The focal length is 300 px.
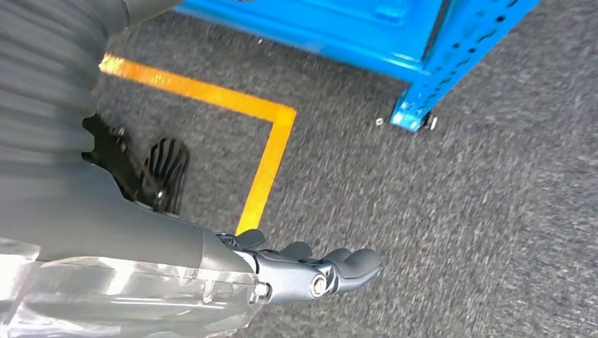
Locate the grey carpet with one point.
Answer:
(458,232)

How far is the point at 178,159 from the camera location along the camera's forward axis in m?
0.747

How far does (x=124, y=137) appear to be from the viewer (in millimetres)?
781

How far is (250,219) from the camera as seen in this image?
73.5 centimetres
